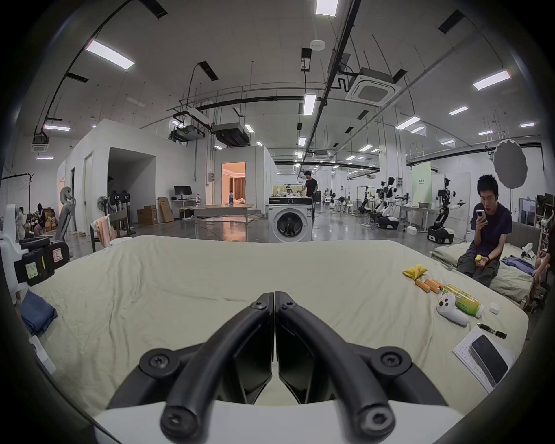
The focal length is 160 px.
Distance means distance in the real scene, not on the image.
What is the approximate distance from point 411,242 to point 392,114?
6.194 meters

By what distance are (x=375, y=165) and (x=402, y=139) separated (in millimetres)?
2493

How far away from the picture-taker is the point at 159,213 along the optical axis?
4687mm

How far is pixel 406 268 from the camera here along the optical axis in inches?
22.49

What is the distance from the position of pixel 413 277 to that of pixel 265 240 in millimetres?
2815

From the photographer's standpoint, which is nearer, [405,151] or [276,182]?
[405,151]

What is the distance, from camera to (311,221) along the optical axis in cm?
216.1

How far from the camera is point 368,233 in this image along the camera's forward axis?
3.707 metres

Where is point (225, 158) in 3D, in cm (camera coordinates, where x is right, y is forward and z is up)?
(-232.2, 680.1, 288.5)

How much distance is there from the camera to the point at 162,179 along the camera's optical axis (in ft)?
15.666

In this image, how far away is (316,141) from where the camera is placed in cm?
824.7

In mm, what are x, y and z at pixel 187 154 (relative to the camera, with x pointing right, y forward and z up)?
(-3836, 5948, 2881)

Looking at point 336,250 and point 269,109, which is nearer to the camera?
point 336,250

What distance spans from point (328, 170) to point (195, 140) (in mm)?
6521

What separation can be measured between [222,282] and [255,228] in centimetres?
379.9

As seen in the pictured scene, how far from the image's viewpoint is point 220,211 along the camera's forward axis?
2019 mm

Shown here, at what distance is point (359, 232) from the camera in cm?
391.4

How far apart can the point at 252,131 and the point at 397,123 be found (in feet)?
24.744

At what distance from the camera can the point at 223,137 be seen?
5638mm

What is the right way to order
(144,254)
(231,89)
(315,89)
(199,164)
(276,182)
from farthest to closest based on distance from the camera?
(276,182)
(199,164)
(231,89)
(315,89)
(144,254)

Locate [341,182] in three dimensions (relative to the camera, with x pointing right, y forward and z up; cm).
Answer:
(322.7, 774.0, 202.8)

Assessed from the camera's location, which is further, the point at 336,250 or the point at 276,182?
the point at 276,182

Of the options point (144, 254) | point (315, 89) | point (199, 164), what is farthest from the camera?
point (199, 164)
